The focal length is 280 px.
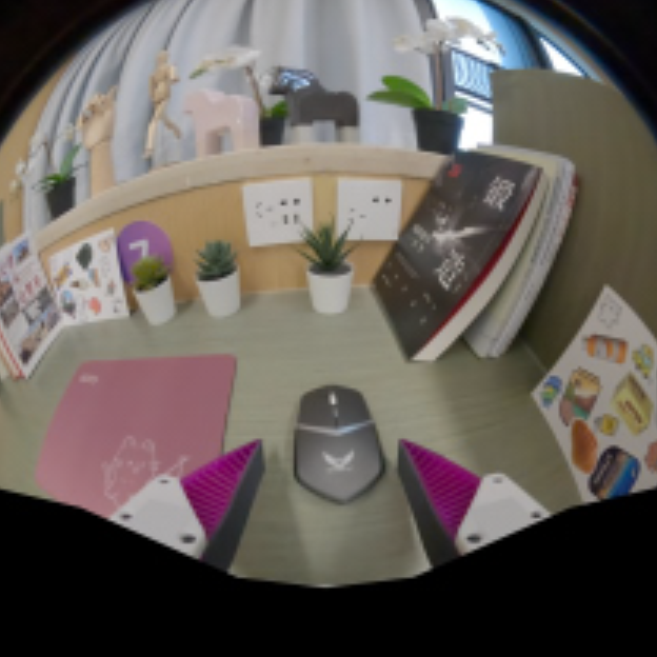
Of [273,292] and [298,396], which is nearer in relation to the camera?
[298,396]

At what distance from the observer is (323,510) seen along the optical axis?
163mm

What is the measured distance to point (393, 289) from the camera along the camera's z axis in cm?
35.6

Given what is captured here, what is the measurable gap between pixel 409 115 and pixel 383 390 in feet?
2.375

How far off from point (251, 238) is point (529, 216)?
331mm

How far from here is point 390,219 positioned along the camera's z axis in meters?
0.357

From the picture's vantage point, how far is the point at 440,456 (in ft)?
0.398

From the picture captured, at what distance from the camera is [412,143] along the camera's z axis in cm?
61.6

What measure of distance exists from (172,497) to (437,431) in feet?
0.681

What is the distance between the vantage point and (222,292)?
0.336 m

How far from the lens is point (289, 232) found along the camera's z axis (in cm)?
35.3

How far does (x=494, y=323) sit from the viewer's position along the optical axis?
0.263 meters

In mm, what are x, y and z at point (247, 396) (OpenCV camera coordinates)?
(-76, 64, 250)

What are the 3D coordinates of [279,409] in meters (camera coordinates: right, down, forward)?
(-0.044, 0.072, 0.238)

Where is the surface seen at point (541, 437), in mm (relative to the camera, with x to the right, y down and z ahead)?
(209, 104, 191)

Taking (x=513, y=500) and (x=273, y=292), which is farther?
(x=273, y=292)

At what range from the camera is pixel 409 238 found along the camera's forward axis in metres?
0.350

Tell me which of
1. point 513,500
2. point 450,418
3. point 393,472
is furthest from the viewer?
point 450,418

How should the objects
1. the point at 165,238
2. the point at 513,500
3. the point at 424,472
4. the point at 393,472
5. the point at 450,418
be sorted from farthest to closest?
the point at 165,238, the point at 450,418, the point at 393,472, the point at 424,472, the point at 513,500

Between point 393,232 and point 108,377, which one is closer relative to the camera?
point 108,377

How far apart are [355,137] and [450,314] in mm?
328

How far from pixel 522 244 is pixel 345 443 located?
237 millimetres

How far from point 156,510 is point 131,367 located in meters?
0.275
